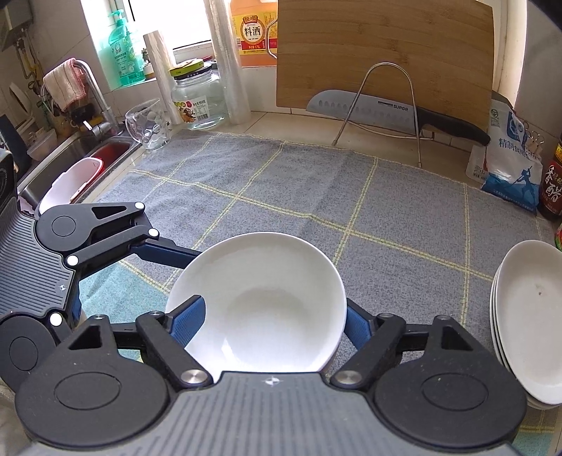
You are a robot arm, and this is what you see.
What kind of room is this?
A kitchen
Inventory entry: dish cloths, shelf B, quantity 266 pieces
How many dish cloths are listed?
The entry lists 266 dish cloths.
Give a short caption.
A black gripper reaches for a round white dish on a kitchen counter.
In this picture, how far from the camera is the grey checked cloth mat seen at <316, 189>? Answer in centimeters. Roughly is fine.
34
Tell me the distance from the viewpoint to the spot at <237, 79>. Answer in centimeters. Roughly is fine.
44
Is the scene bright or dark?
Bright
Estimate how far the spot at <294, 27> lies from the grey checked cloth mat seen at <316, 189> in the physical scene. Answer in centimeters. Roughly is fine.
28
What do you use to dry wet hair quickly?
A hair dryer
